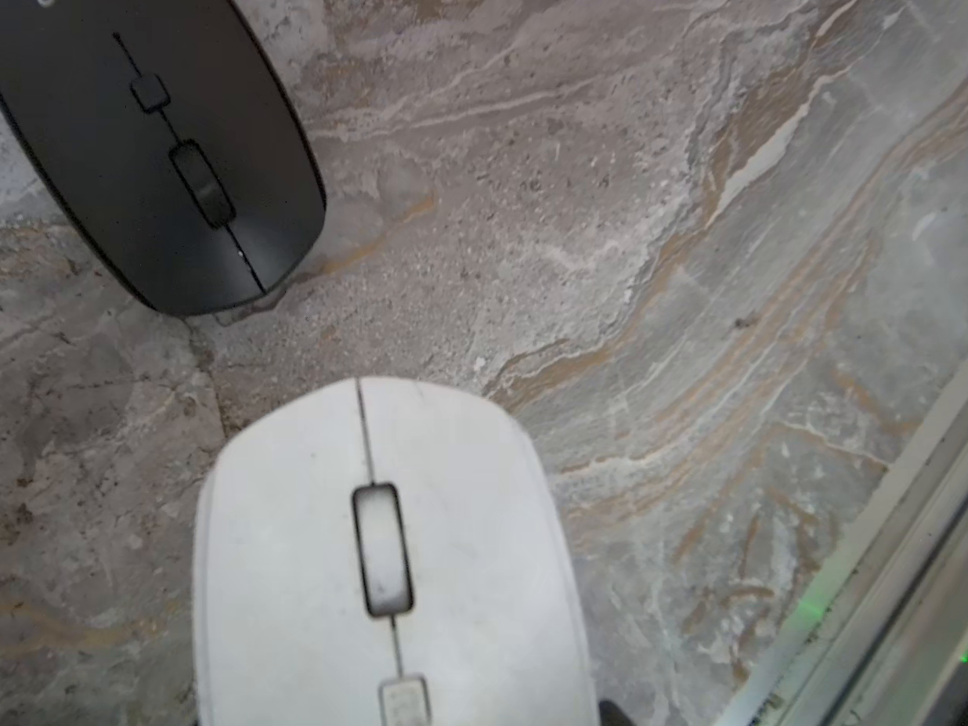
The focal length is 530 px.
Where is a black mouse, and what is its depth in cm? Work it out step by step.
Location: (122, 58)
Edges: (37, 170), (257, 44)
Span in pixels = √((257 - 37)² + (170 - 44)²) = 254 px
True span ≈ 5.4 cm
Distance from the camera = focal length · true span / span in pixels = 530 · 5.4 / 254 = 11.3 cm
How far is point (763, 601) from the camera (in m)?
0.148
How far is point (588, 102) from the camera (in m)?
0.160
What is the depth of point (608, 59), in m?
0.162
